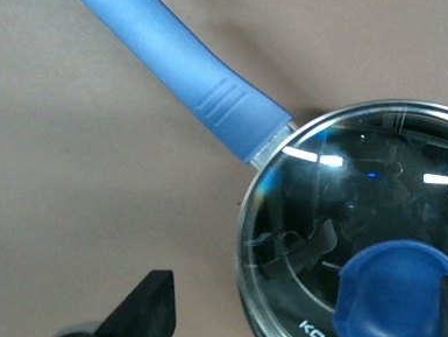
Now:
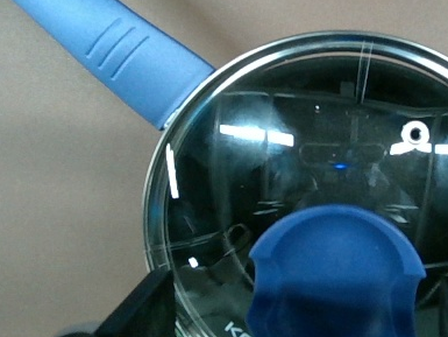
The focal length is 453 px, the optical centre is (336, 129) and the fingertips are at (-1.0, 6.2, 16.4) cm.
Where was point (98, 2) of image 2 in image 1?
[210, 66]
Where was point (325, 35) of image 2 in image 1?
[379, 103]
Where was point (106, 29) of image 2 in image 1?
[215, 87]
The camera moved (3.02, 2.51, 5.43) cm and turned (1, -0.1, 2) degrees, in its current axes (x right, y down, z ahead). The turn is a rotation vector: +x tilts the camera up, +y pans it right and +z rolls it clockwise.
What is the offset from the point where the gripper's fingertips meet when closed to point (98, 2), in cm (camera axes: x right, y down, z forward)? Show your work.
Same point in image 1: (210, 66)
Lens distortion: small
Without the rotation = (210, 66) rotated by (-1, 0.1, -2) degrees = (209, 78)
Shift in x = 209 - 98 = 111 px
Pixels from centre = 209 - 336 = -127 px
Depth = (focal length · move right - pixels from centre · move ahead) / shift = (453 · 3.02 - (-127) · 5.43) / 111 = (1368.06 - (-689.61)) / 111 = 2057.67 / 111 = 18.5 cm
Right of the camera ≈ -9.8 cm
Down from the camera ≈ -5.3 cm
Offset = (right, down, depth) - fingertips = (-9.8, -5.3, 18.5) - (-1.0, 6.2, 16.4) = (-8.8, -11.5, 2.1) cm
If I closed now, would that point be between the fingertips? no
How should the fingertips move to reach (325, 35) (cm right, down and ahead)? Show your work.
Same point in image 1: (379, 103)
Lens distortion: small
Without the rotation = (379, 103) rotated by (-1, 0.1, -2) degrees = (379, 109)
Shift in y = 109 - 35 = 74 px
Pixels from centre = 109 - 129 = -20 px
Depth = (focal length · move down - pixels from centre · move ahead) / shift = (453 · 2.51 - (-20) · 5.43) / 74 = (1137.03 - (-108.6)) / 74 = 1245.63 / 74 = 16.8 cm
Right of the camera = (x - centre x) · depth / focal length = (325 - 336) · 16.8 / 453 = -0.4 cm
Down from the camera = (y - centre y) · depth / focal length = (35 - 129) · 16.8 / 453 = -3.5 cm
Offset = (right, down, depth) - fingertips = (-0.4, -3.5, 16.8) - (-1.0, 6.2, 16.4) = (0.6, -9.7, 0.4) cm
If I closed now, would that point be between the fingertips? no
